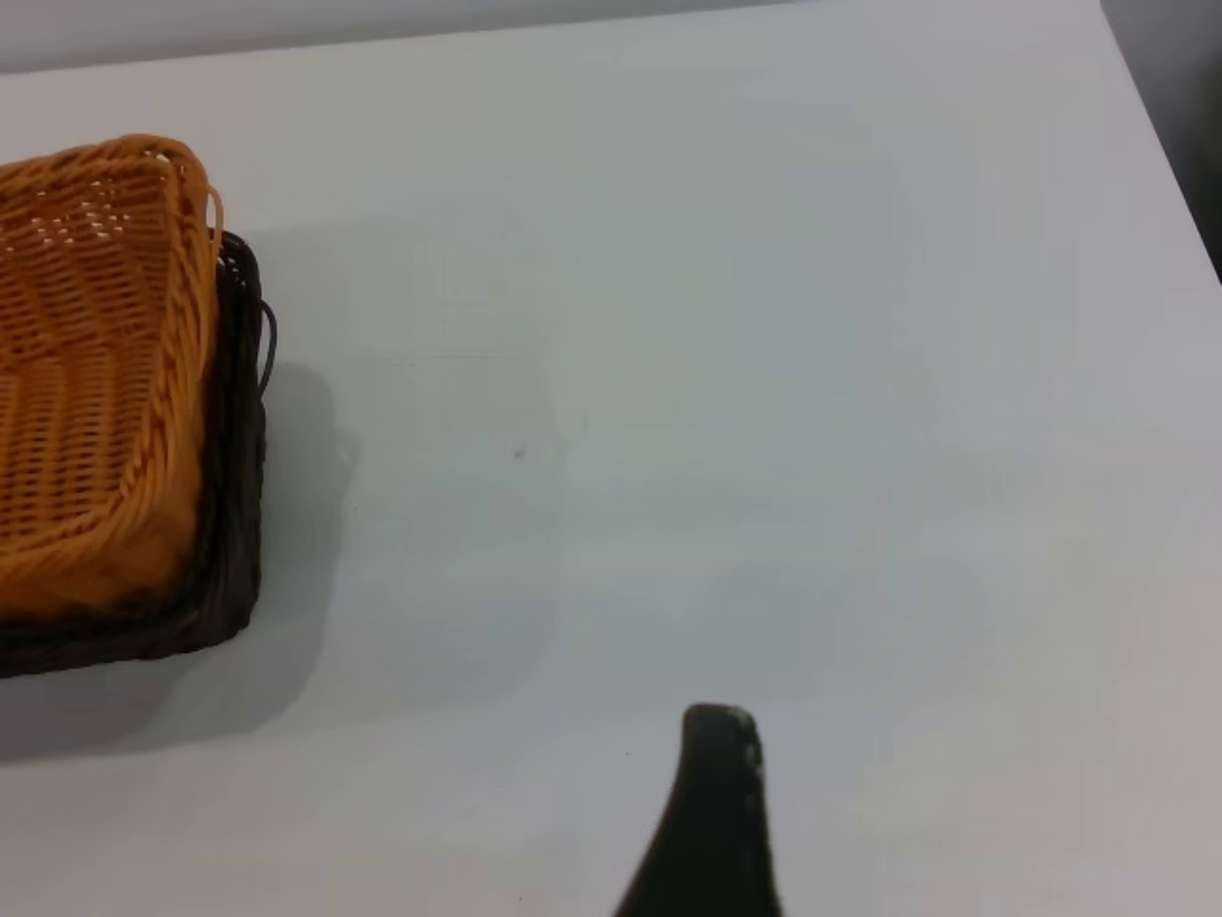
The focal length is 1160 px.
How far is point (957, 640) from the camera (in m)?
0.490
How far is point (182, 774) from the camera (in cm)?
48.9
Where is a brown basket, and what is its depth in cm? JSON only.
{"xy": [107, 256], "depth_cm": 52.4}
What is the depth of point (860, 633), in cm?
49.7
